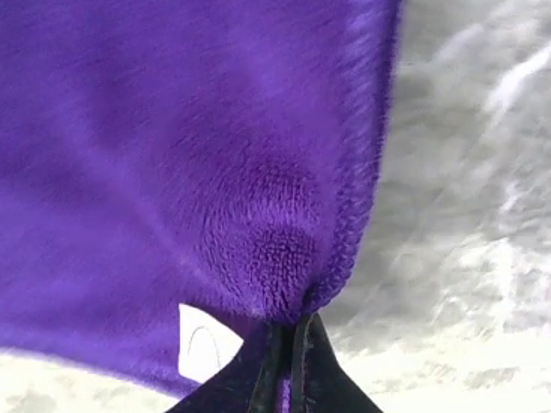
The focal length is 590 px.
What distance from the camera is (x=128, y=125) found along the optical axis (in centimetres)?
14.6

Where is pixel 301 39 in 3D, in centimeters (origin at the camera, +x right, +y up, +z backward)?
(0.5, 3.4, -12.5)

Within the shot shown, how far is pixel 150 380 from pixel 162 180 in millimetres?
102

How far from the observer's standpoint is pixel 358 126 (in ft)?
0.440

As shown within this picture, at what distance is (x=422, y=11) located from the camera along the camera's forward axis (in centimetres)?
11.7

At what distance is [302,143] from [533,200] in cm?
6.0

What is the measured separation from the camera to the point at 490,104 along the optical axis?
12.9cm

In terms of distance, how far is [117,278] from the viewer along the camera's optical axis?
7.34 inches

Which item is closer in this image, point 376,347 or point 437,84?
point 437,84

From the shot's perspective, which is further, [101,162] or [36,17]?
[101,162]

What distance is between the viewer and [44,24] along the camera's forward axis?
13.1cm

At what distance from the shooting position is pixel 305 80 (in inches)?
5.13

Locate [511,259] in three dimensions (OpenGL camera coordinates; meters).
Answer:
(0.066, -0.015, -0.160)

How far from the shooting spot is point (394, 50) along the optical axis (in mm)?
123

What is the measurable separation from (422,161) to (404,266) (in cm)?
3.8

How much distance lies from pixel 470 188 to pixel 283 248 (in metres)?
0.049

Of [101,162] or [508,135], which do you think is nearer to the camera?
[508,135]

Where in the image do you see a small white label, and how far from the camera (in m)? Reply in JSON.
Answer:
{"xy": [203, 338], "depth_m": 0.196}
